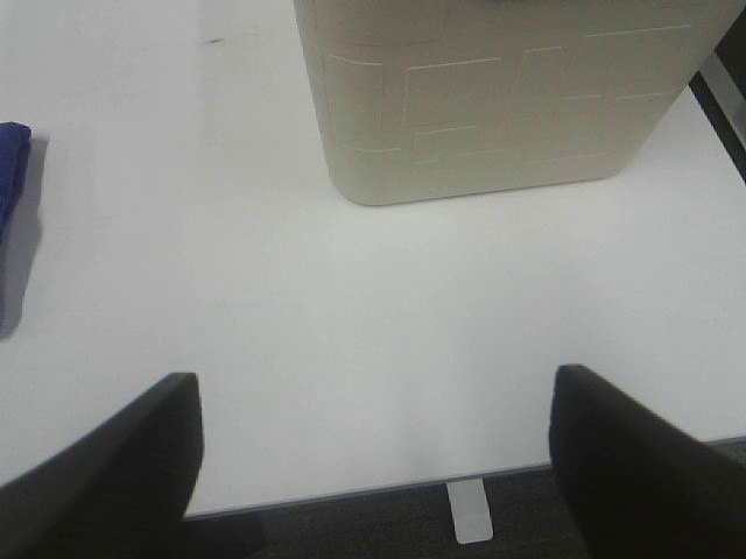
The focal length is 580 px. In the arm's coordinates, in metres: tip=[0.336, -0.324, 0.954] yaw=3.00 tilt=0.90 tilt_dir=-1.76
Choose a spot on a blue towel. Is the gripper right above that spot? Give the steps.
Blue towel: pixel (14, 134)
Where the gripper would land: (337, 531)
Error right in the image: about -0.221 m
Error up in the image: about 0.236 m
Image right, in the arm's axes = (cos(yaw), sin(yaw)) = (cos(3.00), sin(3.00)) = (-0.990, 0.141)
Image up, in the arm's axes = (-sin(yaw), cos(yaw)) = (-0.141, -0.990)
Move = error right * image right + error up * image up = -0.221 * (-0.990, 0.141) + 0.236 * (-0.141, -0.990) = (0.186, -0.265) m
New position = tip + move = (0.336, -0.324) + (0.186, -0.265) = (0.522, -0.589) m
Distance to move = sqrt(0.186^2 + (-0.265)^2) = 0.324 m
Lined up (within 0.02 m)? 0.324 >= 0.02, so no
